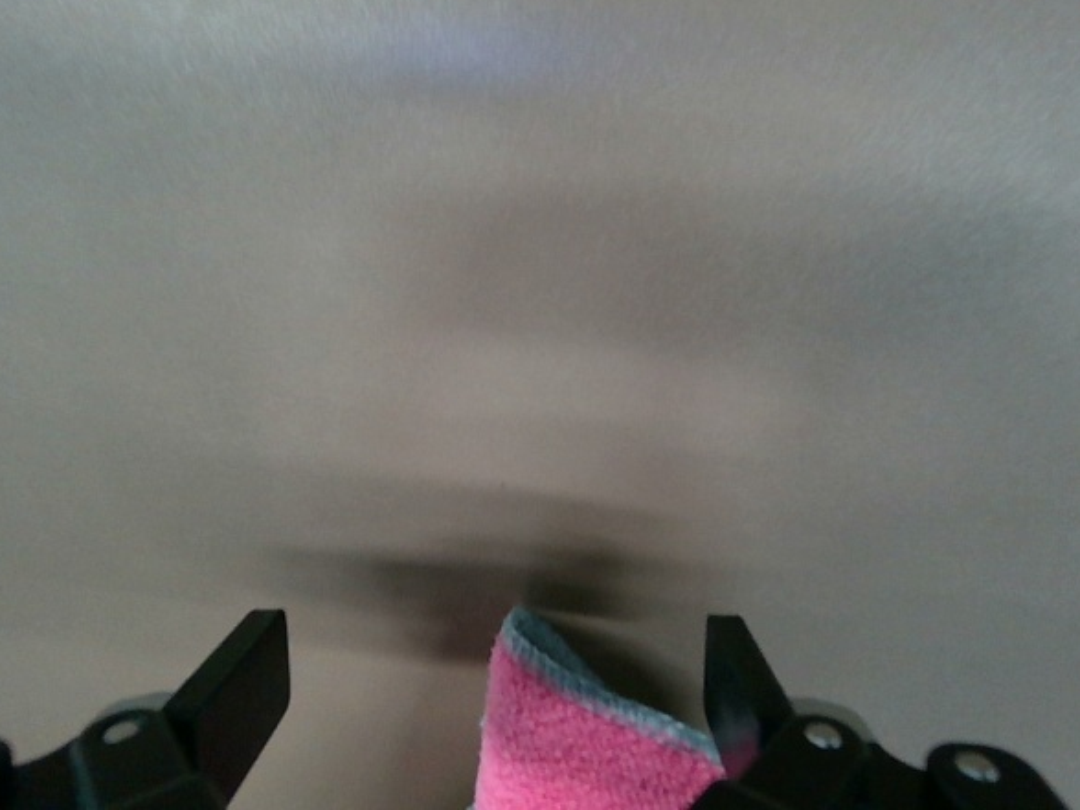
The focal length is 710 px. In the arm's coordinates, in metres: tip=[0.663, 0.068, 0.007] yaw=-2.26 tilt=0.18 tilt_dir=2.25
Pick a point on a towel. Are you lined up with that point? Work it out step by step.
Towel: pixel (568, 744)
Spot straight below the gripper: (503, 630)
Gap right in the picture ~ 0.015 m
Gap up in the picture ~ -0.015 m
Picture right, in the arm's axes = (cos(yaw), sin(yaw)) = (cos(-2.26), sin(-2.26)) = (-0.636, -0.772)
Picture up, in the arm's axes = (-sin(yaw), cos(yaw)) = (0.772, -0.636)
Move = gap right * picture right + gap up * picture up = 0.015 * (-0.636, -0.772) + (-0.015) * (0.772, -0.636) = (-0.021, -0.002) m
Goal = tip + move = (0.663, 0.068) + (-0.021, -0.002) = (0.642, 0.066) m
Distance to move = sqrt((-0.021)**2 + (-0.002)**2) = 0.021 m
Lined up (within 0.02 m)? 0.021 >= 0.02, so no
